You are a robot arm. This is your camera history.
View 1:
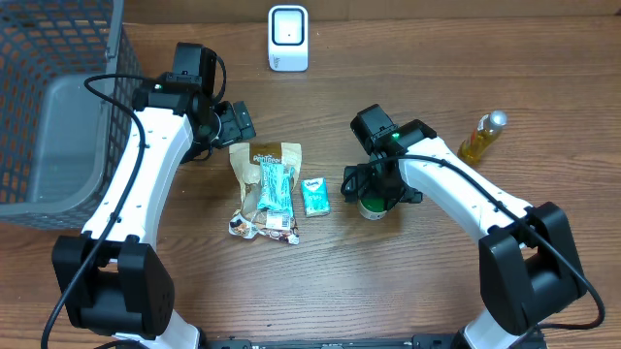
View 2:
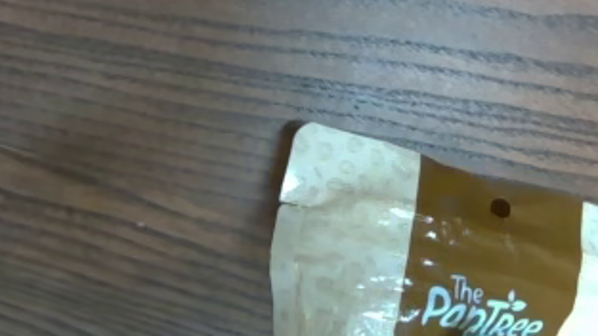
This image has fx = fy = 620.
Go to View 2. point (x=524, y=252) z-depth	20.8 centimeters
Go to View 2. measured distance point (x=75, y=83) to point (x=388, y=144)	10.6 centimeters
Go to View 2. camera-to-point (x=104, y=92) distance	21.5 centimeters
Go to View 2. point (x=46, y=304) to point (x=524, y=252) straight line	16.9 centimeters
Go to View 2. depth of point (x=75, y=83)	21.4 centimeters
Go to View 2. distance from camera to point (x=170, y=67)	21.6 centimeters
